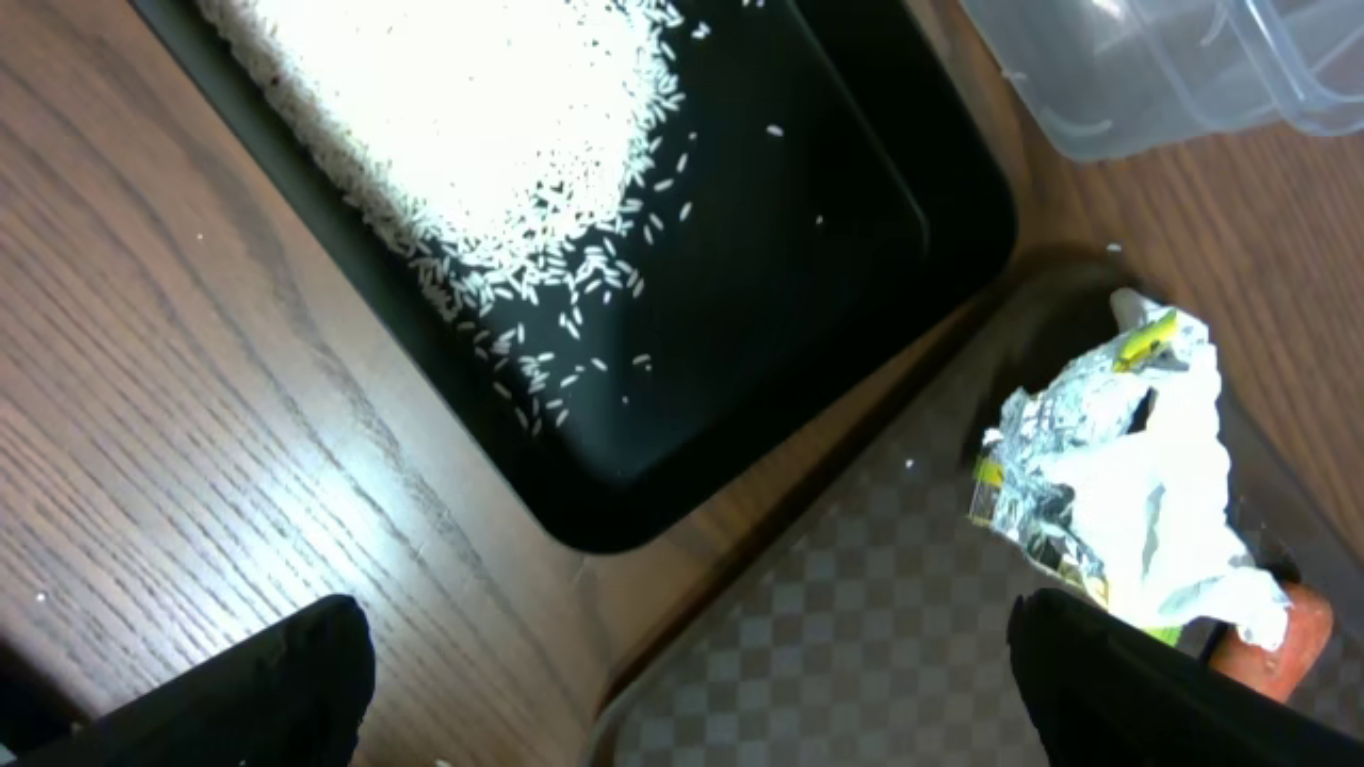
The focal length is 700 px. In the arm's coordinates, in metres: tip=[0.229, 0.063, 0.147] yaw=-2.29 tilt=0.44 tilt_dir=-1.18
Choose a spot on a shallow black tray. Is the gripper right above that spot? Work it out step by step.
Shallow black tray: pixel (855, 254)
Where the gripper would land: (596, 450)
Offset right in the image: about 0.095 m
Offset up in the image: about 0.071 m
Image right, in the arm's axes = (cos(yaw), sin(yaw)) = (cos(-2.29), sin(-2.29)) = (-0.659, -0.752)
Image up, in the arm's axes = (-sin(yaw), cos(yaw)) = (0.752, -0.659)
Move = offset right * image right + offset up * image up = 0.095 * (-0.659, -0.752) + 0.071 * (0.752, -0.659) = (-0.009, -0.118) m
Goal = tip + move = (0.229, 0.063) + (-0.009, -0.118) = (0.220, -0.055) m
Length of the move = sqrt((-0.009)^2 + (-0.118)^2) = 0.118 m
Lined up (within 0.02 m)? 0.118 >= 0.02, so no
